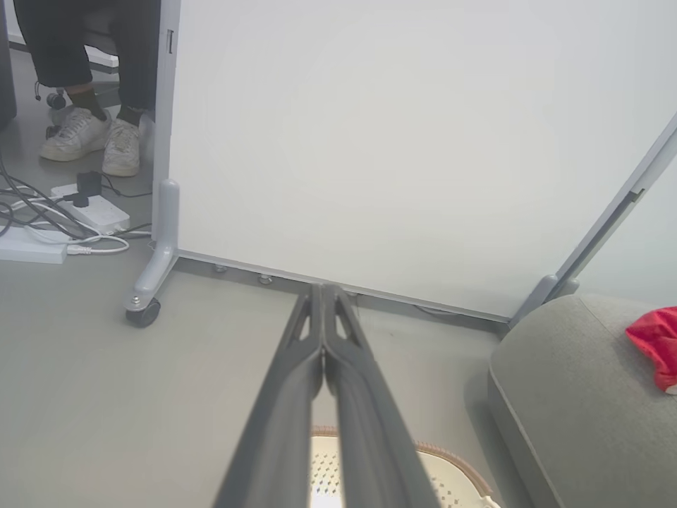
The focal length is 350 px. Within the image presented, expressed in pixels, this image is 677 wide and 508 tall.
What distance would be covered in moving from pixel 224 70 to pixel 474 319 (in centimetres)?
93.9

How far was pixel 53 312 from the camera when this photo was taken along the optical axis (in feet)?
2.094

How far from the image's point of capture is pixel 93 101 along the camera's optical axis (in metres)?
1.196

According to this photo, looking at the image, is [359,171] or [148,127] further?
[148,127]

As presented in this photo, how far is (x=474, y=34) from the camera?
599 mm

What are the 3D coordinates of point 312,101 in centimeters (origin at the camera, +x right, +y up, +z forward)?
(-4.7, 27.9, 63.8)

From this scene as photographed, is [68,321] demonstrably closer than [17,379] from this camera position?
No

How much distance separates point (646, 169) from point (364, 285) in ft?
2.263

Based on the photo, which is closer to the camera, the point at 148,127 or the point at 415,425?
the point at 415,425

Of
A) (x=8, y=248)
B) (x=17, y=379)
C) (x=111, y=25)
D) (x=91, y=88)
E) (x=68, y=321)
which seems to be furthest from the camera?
(x=91, y=88)

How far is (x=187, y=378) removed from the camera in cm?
61.5

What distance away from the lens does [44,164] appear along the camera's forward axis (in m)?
1.072

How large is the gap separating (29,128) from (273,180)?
3.967 feet

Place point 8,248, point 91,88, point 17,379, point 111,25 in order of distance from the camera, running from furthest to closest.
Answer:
point 91,88 → point 111,25 → point 8,248 → point 17,379

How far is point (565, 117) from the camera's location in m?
0.689

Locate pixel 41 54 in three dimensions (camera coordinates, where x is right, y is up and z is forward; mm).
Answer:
(-877, 592, 971)

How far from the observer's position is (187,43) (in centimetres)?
57.3

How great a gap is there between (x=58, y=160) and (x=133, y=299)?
0.829m

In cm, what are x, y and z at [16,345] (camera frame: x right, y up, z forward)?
(-56.3, -15.9, 55.9)

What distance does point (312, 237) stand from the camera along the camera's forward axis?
79.5 cm

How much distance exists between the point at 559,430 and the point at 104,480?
67.9cm

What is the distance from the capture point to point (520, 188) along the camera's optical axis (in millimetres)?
769

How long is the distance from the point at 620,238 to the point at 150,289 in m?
1.109
